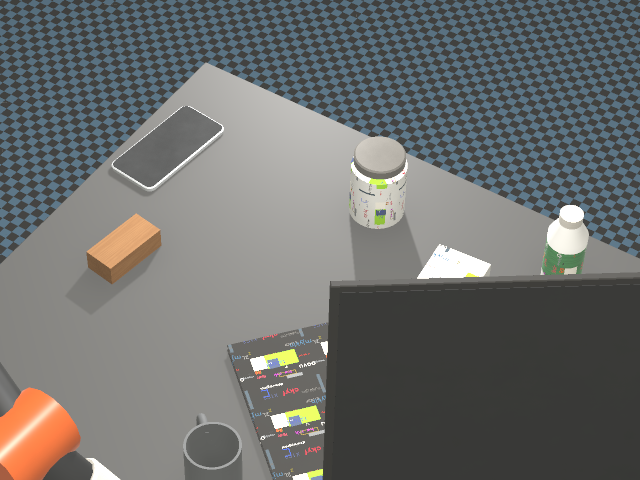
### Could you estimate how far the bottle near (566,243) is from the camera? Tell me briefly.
7.4 ft or so.

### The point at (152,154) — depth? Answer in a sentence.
I'd say 8.1 ft.

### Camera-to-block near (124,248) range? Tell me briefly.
7.6 ft.

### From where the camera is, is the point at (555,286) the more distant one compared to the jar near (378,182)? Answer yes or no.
No

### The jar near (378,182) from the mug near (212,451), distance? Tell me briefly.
~1.4 ft

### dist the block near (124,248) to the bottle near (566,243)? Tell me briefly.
Close to 1.8 ft.

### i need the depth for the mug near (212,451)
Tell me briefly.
Approximately 6.9 ft.

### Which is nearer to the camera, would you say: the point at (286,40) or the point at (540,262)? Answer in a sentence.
The closer one is the point at (540,262).

